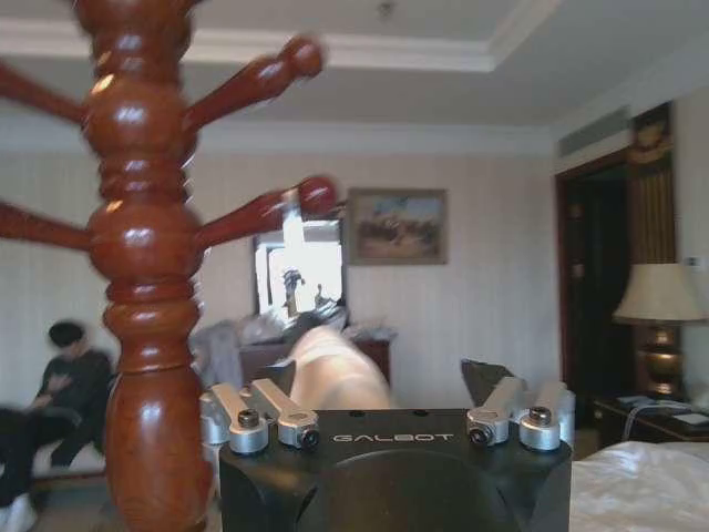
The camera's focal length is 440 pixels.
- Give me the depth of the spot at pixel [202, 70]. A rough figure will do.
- Approx. 245 cm
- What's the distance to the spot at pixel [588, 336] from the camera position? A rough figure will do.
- Approx. 352 cm
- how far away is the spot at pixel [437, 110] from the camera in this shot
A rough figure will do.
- Approx. 319 cm
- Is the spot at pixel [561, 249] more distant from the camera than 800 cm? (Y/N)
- N
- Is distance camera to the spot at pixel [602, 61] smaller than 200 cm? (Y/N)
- N
